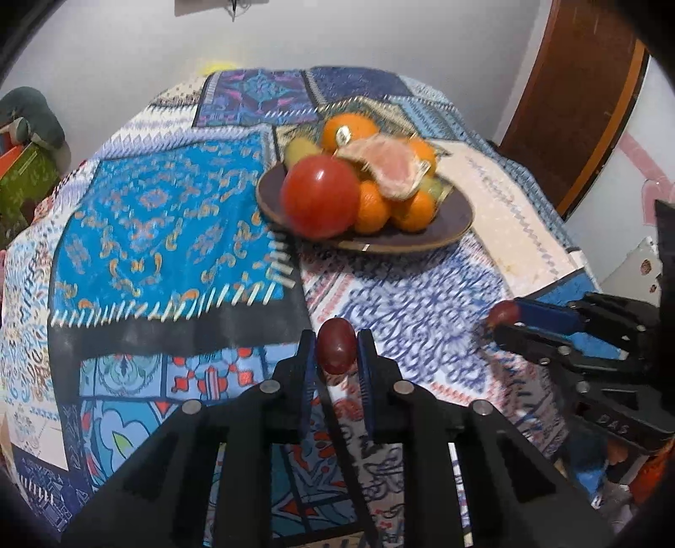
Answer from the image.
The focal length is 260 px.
How far is the surface at (364, 62) from where the picture was taken? Round it. Say it as you would aloud.
=> Thirty-nine inches
Range to the surface at (389, 208)? Round it. Say it as you would aloud.
=> Seven inches
Which one is more in the foreground, the surface at (379, 283) or the surface at (380, 386)?
=> The surface at (380, 386)
Who's closer to the camera, the surface at (366, 449) or the surface at (387, 307)?
=> The surface at (366, 449)
Estimate how far from the lens the surface at (408, 401) is. Round it. Say it as you would aloud.
=> Three inches
